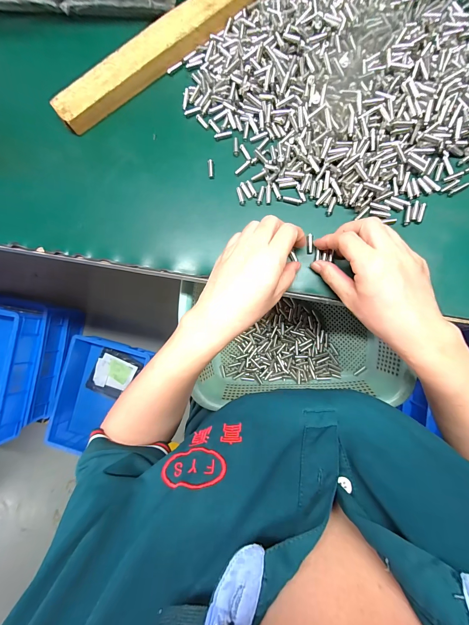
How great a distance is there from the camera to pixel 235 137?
0.325m

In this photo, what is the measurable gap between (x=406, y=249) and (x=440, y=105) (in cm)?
16.9

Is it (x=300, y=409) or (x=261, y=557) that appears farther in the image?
(x=300, y=409)

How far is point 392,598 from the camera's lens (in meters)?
0.136

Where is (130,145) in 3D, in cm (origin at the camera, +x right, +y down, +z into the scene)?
(-12.8, -20.5, 33.8)

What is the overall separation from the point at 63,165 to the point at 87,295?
82.4 centimetres

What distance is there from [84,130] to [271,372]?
0.410m

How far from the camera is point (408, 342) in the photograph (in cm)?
23.8

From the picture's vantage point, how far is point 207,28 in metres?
0.326

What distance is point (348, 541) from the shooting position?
0.159 metres

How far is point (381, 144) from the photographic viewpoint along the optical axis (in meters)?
0.296

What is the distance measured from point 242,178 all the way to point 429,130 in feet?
0.652

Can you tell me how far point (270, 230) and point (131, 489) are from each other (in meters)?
0.244

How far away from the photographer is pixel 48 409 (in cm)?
98.2

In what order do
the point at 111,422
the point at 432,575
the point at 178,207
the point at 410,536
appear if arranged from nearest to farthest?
the point at 432,575
the point at 410,536
the point at 111,422
the point at 178,207

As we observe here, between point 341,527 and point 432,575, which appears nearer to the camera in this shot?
point 432,575

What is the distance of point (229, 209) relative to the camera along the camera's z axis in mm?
321

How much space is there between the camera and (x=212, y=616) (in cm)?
12.0

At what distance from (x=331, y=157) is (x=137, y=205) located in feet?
0.745

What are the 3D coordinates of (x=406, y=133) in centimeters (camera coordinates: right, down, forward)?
(18.3, -19.0, 29.2)

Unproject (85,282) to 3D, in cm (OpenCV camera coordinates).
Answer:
(-58.1, -11.8, 107.2)

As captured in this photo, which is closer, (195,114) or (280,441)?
(280,441)

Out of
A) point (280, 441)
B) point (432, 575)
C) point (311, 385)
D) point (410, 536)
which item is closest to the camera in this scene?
point (432, 575)
